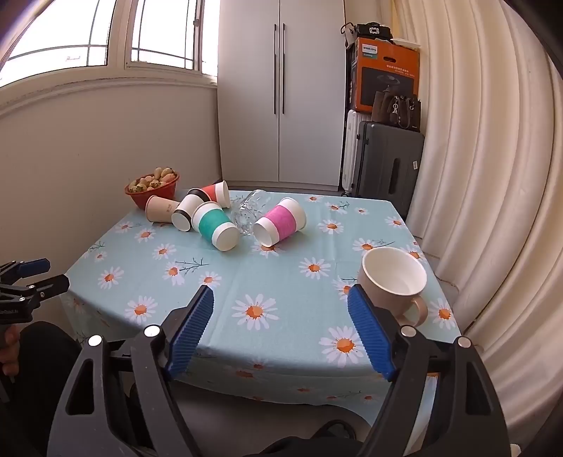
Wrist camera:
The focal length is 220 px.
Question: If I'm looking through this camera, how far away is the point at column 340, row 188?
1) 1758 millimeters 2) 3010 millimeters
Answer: 1)

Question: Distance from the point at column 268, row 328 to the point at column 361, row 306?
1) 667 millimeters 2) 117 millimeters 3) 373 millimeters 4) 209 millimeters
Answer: 4)

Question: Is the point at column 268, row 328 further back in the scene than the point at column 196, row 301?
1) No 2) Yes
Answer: 2)

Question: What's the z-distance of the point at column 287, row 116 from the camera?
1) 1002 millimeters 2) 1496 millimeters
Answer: 2)

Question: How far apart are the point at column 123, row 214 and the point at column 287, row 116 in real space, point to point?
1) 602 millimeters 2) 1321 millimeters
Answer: 2)

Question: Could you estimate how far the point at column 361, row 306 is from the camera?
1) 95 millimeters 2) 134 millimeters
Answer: 1)

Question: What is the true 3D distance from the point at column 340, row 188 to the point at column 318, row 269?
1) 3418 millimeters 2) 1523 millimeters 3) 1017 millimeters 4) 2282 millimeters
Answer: 2)

